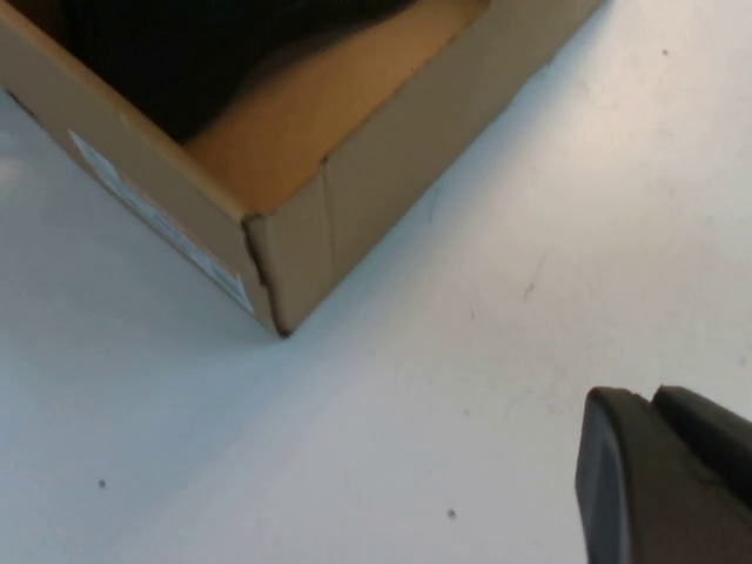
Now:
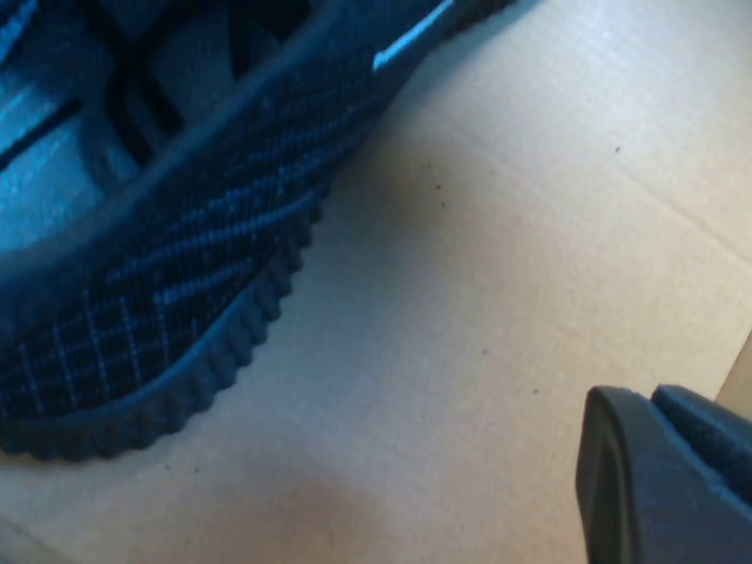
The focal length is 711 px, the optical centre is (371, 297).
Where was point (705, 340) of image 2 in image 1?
[487, 211]
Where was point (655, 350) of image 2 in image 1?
[459, 213]
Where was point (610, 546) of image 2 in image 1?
on the gripper
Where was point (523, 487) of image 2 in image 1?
[380, 264]
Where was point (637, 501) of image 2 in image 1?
on the gripper
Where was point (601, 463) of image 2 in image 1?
on the gripper
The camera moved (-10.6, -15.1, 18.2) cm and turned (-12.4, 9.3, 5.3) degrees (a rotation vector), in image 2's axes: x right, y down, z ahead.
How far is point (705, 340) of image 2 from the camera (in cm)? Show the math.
In image 1: (487, 211)
Lens distortion: small
With the camera's turn undone = (487, 211) rotated by (12.4, -9.3, -5.3) degrees = (357, 45)
Disparity in x = 357 - 705 = -348 px
Pixels from centre = 357 - 371 = -14 px
Depth = (focal length · move right - pixels from centre · move ahead) / disparity = (711 · (-10.6) - (-14) · 18.2) / (-348) = (-7536.6 - (-254.8)) / (-348) = -7281.8 / (-348) = 20.9 cm
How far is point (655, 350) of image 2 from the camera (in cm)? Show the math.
In image 1: (459, 213)
Lens distortion: small
With the camera's turn undone = (459, 213) rotated by (12.4, -9.3, -5.3) degrees = (329, 48)
Disparity in x = 329 - 655 = -326 px
Pixels from centre = 329 - 371 = -42 px
Depth = (focal length · move right - pixels from centre · move ahead) / disparity = (711 · (-10.6) - (-42) · 18.2) / (-326) = (-7536.6 - (-764.4)) / (-326) = -6772.2 / (-326) = 20.8 cm
